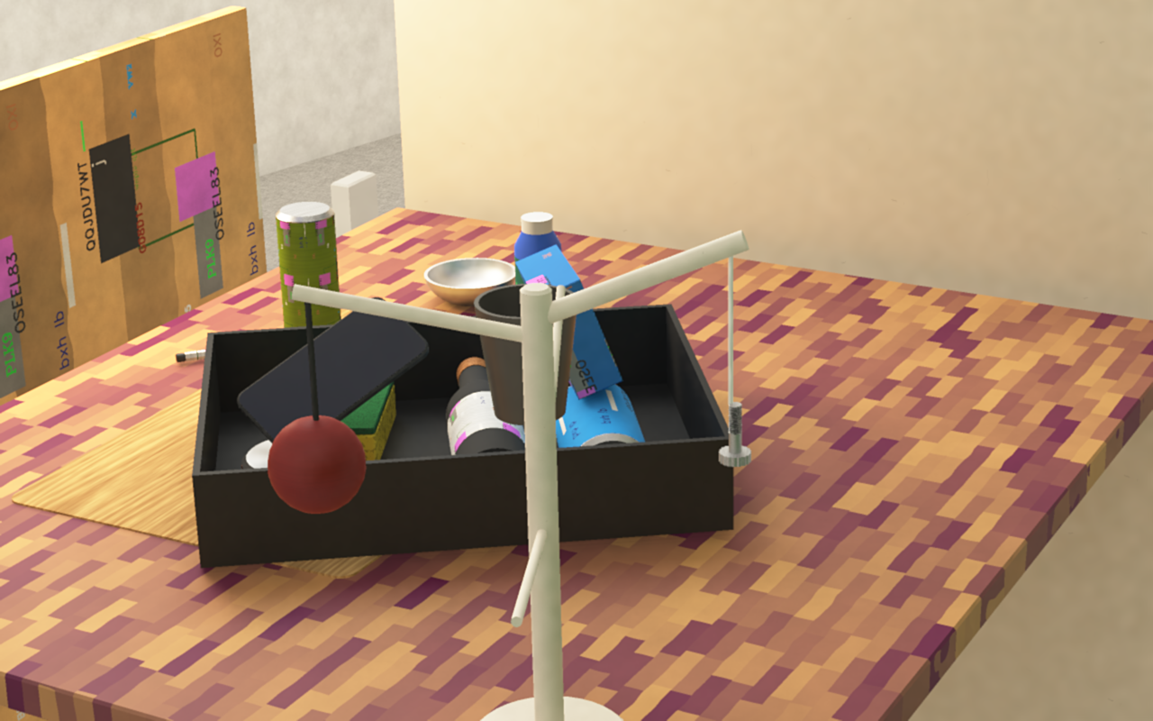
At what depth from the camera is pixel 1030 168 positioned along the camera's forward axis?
84.29 inches

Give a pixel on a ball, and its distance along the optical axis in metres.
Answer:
[316,464], 1.313 metres

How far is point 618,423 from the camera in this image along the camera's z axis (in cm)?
171.8

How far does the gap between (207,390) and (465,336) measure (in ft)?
0.821

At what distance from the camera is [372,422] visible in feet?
5.915

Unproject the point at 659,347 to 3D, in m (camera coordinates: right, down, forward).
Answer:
(0.073, -0.011, 1.951)

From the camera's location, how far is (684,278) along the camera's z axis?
2239 millimetres

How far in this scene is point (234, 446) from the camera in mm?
1856

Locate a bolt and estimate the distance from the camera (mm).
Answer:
(735, 448), 1311 mm

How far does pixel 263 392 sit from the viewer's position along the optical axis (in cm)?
177.1

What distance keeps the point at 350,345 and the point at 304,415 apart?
0.072 m

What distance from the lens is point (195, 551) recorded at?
1685 millimetres

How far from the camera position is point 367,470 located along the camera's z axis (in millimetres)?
1641

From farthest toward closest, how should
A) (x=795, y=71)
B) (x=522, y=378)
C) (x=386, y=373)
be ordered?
(x=795, y=71) > (x=386, y=373) > (x=522, y=378)

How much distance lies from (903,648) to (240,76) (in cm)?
127.4

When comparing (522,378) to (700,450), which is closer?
(522,378)

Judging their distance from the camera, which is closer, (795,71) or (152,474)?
(152,474)

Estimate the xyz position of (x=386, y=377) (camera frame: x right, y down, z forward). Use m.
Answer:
(-0.151, 0.013, 1.774)

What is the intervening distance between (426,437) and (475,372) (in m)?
0.068
